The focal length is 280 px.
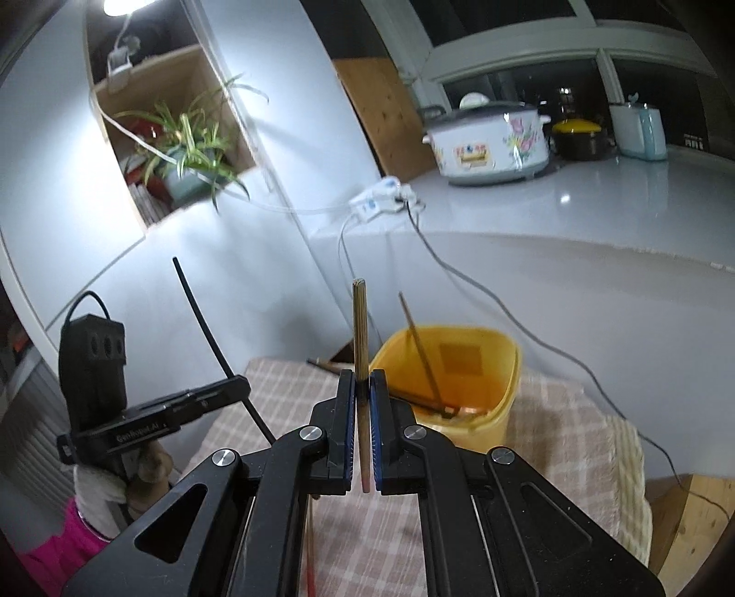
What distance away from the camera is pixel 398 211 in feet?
1.758

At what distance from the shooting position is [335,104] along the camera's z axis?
0.612m

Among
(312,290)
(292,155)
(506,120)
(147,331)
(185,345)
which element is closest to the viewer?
(506,120)

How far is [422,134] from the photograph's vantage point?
0.816 m

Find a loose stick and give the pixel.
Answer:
(328, 365)

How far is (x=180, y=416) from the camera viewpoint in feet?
0.488

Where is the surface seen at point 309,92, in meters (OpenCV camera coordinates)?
(-0.133, -0.538, 0.558)

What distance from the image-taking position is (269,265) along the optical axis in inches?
23.76

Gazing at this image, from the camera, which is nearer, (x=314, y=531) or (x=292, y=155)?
(x=314, y=531)

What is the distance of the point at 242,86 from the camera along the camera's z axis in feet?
1.463

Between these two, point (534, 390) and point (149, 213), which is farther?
point (149, 213)

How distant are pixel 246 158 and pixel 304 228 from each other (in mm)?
218

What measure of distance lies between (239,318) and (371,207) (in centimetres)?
36.7

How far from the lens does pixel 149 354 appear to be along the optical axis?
1.456ft

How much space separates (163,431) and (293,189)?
578mm

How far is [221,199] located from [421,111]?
0.762 metres

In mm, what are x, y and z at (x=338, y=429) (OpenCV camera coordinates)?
(-7, 38, 81)

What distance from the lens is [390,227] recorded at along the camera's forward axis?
18.60 inches
